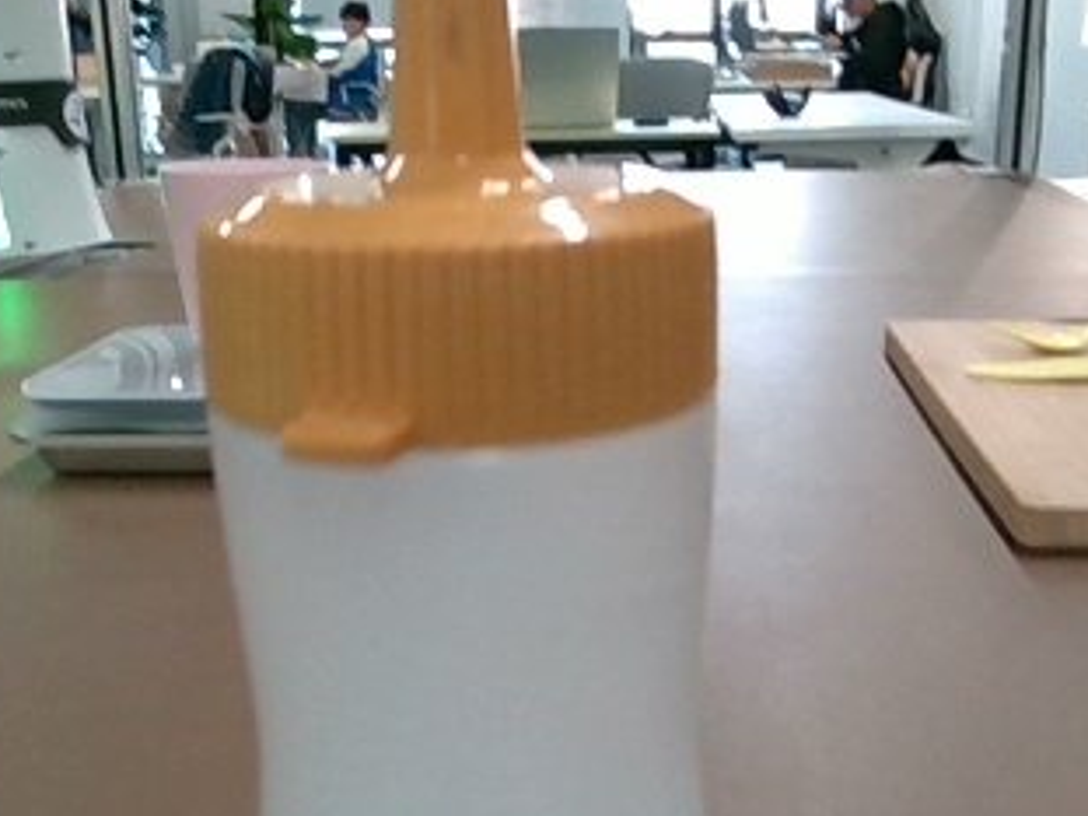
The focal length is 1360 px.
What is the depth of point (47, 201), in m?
1.129
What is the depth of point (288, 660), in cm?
13.2
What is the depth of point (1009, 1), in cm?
164.9
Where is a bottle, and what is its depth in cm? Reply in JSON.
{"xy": [467, 358], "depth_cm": 11.8}
